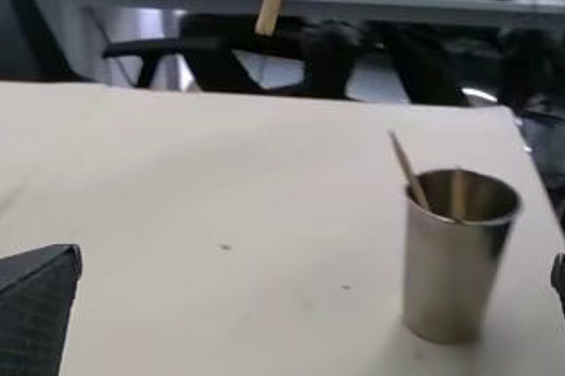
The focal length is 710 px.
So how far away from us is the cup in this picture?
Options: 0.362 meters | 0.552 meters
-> 0.362 meters
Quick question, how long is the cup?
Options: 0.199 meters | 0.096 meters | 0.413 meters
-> 0.096 meters
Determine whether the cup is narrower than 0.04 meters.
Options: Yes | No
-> No
